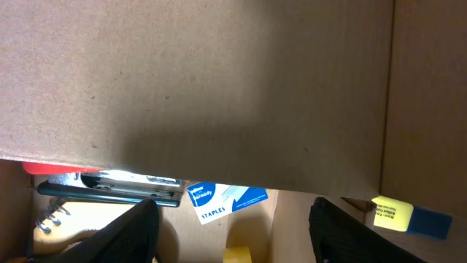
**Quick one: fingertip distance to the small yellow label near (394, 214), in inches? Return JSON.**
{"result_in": 6.1}

